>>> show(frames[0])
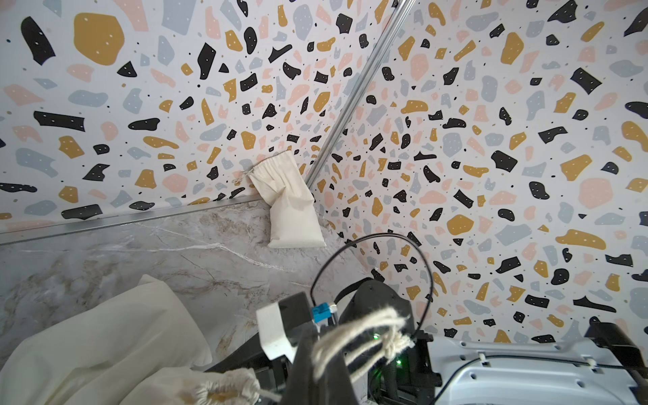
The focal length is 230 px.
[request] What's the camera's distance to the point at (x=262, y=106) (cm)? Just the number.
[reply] 57.1
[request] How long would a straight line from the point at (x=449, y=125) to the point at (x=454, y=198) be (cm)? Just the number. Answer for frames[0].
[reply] 19.5
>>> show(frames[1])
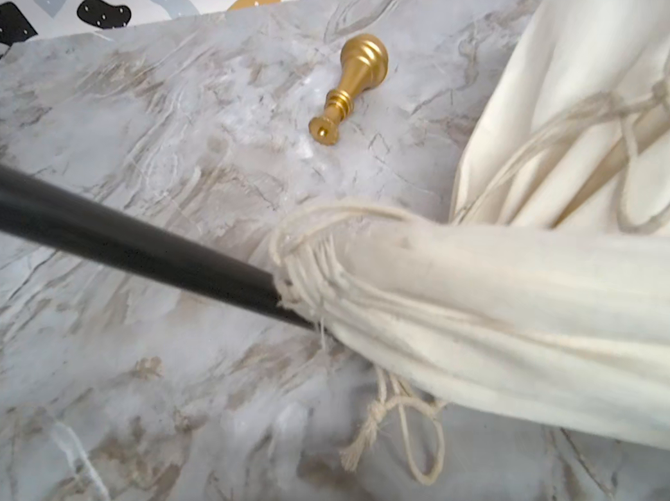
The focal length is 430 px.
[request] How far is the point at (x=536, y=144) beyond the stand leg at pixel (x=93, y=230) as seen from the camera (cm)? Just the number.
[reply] 7.1
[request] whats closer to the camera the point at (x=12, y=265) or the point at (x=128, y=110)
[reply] point at (x=12, y=265)
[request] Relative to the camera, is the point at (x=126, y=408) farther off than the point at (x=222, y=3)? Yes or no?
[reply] No.
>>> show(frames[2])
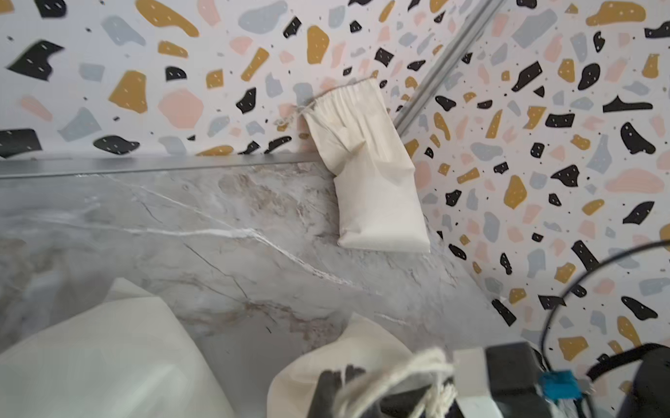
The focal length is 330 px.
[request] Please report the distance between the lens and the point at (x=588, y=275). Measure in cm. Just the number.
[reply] 59.7
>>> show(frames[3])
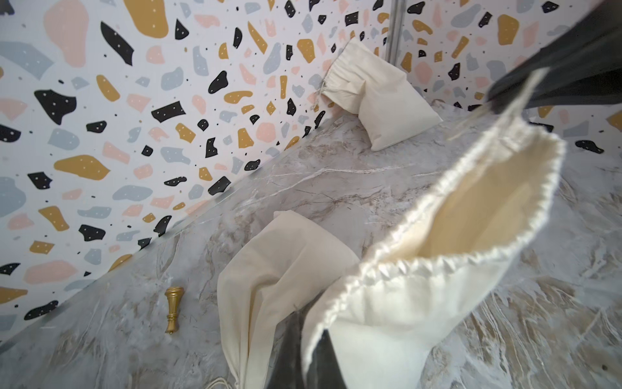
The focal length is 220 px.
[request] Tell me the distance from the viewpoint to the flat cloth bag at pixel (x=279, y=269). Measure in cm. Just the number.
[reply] 31.2
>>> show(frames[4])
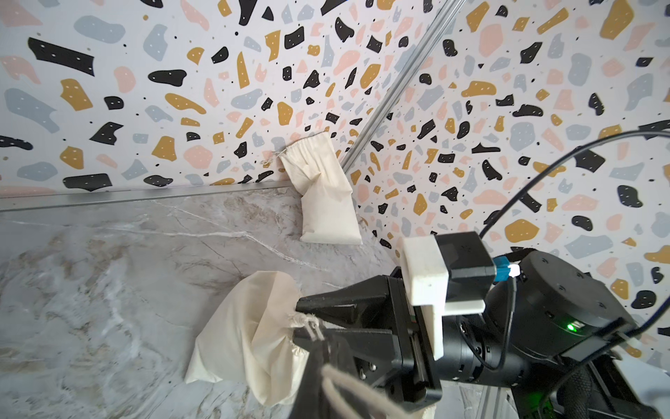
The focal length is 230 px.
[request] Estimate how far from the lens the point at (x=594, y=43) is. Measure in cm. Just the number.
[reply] 46.9
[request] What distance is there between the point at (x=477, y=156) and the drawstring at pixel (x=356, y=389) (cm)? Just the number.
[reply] 70.2
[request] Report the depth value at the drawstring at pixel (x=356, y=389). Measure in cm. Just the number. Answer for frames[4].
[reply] 6.6
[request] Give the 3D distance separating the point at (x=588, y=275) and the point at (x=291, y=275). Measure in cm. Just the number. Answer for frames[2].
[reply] 55.4
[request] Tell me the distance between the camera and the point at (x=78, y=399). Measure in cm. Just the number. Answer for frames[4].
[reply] 25.7
